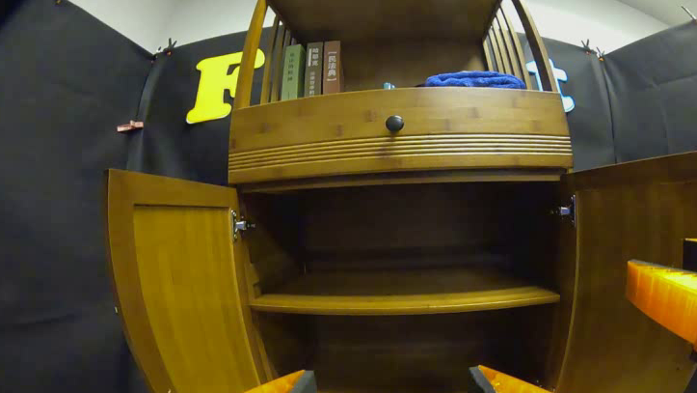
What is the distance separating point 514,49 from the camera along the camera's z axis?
57.9 centimetres

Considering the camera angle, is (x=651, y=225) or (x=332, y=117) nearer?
(x=651, y=225)

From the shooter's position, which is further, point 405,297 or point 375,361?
point 375,361

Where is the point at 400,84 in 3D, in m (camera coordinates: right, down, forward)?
(0.144, -0.383, 0.859)

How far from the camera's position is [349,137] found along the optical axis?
18.50 inches

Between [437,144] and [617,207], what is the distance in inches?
10.84

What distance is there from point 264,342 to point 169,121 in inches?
37.27

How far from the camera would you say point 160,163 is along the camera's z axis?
3.212ft

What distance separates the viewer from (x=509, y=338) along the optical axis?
0.642 m

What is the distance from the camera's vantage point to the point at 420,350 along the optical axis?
74.7cm

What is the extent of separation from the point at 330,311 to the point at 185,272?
24.1 cm

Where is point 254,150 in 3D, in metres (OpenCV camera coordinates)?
(-0.159, -0.090, 0.498)

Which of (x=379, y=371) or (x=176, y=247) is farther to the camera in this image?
(x=379, y=371)

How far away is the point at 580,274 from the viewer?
0.339 metres

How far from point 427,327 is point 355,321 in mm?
210

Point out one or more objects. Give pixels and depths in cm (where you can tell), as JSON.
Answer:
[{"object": "tall brown wooden shoe cabinet", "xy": [399, 155], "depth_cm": 45.1}, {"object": "folded blue cloth", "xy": [473, 81]}]

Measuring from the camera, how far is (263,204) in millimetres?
610

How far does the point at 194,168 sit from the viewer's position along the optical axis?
38.28 inches
